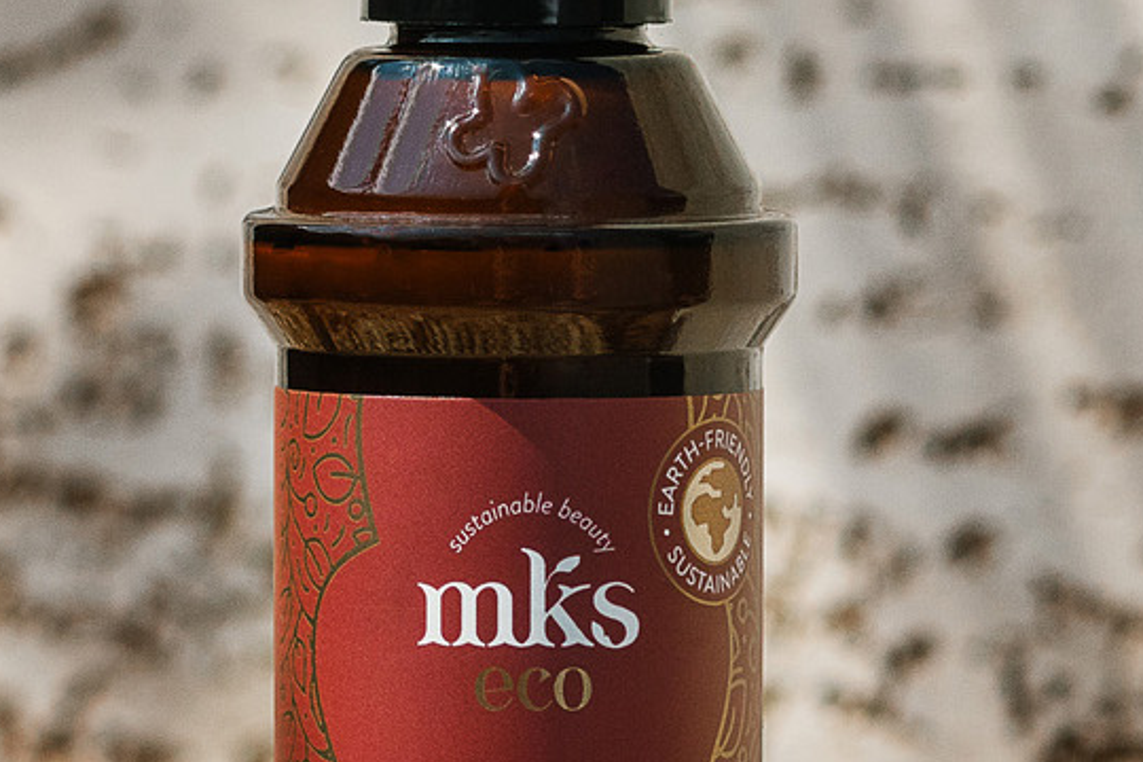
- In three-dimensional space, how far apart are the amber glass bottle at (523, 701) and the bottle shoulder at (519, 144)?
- about 1.7 inches
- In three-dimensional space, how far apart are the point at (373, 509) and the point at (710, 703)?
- about 1.2 inches
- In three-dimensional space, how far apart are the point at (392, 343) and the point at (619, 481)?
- about 0.9 inches
